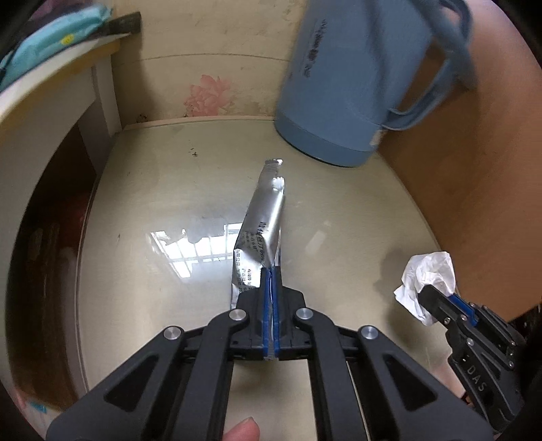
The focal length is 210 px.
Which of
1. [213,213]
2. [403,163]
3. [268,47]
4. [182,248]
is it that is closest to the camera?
[182,248]

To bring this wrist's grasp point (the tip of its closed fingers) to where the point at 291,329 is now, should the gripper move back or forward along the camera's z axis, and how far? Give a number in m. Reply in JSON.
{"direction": "back", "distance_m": 0.057}

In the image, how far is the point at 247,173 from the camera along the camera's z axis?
21.1 cm

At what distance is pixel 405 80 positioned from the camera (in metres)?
0.141

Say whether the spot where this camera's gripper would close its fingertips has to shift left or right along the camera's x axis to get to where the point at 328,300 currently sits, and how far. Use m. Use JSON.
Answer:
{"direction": "right", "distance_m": 0.047}

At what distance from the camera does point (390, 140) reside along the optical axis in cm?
27.9

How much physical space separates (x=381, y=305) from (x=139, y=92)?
0.405 metres

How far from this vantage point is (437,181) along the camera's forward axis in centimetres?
21.1

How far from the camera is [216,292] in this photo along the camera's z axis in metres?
0.140

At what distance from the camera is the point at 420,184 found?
0.238 metres

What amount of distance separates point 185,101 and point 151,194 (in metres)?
0.187

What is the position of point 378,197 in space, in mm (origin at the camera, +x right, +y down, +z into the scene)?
(138, -30, 237)

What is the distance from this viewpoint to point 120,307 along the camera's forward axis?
11.4 cm

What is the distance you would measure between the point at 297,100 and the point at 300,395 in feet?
0.911

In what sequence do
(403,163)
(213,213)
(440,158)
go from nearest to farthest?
(213,213) → (440,158) → (403,163)

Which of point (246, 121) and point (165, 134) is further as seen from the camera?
point (246, 121)

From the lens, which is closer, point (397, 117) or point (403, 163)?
point (397, 117)

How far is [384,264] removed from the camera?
183mm

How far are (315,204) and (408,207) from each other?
15.0 centimetres

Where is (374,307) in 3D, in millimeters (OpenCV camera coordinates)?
(93, 76, 155)

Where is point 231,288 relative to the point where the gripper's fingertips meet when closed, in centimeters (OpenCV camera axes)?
(-2.6, 1.1, 0.7)

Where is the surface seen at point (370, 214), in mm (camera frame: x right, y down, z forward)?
(114, -7, 216)

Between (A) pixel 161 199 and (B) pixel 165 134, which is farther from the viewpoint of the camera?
(B) pixel 165 134

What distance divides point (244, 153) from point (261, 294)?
17.7 cm

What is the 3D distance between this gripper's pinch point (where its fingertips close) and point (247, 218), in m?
0.039

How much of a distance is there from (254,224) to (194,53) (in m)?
0.265

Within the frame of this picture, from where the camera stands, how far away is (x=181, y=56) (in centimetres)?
20.3
